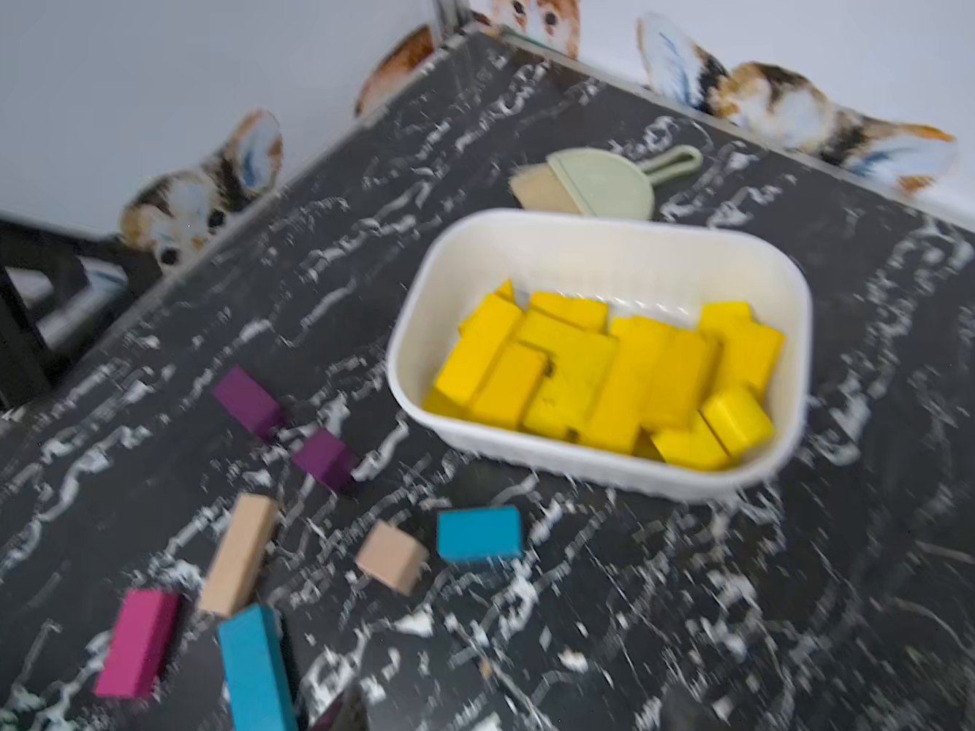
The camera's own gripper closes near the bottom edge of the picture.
(1) Does the hand's line of travel pass the yellow building blocks seen at (609, 374) at a distance of 40 mm or less?
1. Yes 2. No
Solution: 2
(2) Based on the wrist camera, what up or down move of the end effector aligns it with the white tub seen at (593, 229)?
1. 54 mm down 2. 54 mm up
Solution: 2
(3) How far should you strafe to line up with the white tub seen at (593, 229)?
1. 50 mm to the left 2. 50 mm to the right
Solution: 2
